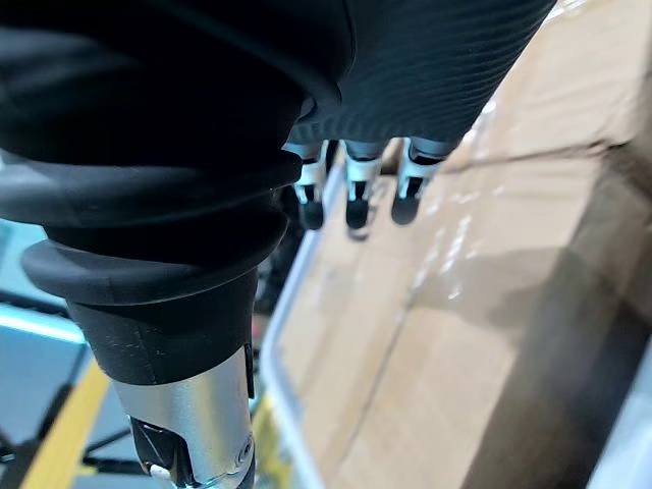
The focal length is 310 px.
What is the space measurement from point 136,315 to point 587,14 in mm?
289

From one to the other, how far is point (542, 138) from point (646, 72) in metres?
0.056

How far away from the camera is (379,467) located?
7.56 inches

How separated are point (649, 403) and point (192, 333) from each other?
177 mm

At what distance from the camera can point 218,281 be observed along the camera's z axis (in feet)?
0.171

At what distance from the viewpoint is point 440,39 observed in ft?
0.208

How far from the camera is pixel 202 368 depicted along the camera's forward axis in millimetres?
62

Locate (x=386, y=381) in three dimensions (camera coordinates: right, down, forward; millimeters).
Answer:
(47, 85, 211)

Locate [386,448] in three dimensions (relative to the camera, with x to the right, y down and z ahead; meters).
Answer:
(0.042, 0.119, 0.192)

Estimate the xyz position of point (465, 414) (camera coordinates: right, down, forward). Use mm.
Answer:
(77, 82, 163)

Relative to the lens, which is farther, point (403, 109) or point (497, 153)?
point (497, 153)

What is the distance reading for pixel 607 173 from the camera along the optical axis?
157 millimetres

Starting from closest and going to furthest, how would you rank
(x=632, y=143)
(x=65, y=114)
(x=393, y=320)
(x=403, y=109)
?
1. (x=65, y=114)
2. (x=403, y=109)
3. (x=632, y=143)
4. (x=393, y=320)

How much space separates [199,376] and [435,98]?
90 mm

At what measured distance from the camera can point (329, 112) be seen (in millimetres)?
71

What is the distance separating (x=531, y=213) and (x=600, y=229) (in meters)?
0.031

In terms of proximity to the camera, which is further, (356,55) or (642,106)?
(642,106)

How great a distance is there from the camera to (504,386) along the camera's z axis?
0.155 m

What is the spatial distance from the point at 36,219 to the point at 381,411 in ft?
0.692

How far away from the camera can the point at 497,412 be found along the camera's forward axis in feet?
0.507

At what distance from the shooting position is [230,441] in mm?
78

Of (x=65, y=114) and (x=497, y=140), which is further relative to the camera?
(x=497, y=140)

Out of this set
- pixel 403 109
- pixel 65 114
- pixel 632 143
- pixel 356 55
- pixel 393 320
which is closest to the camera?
pixel 65 114
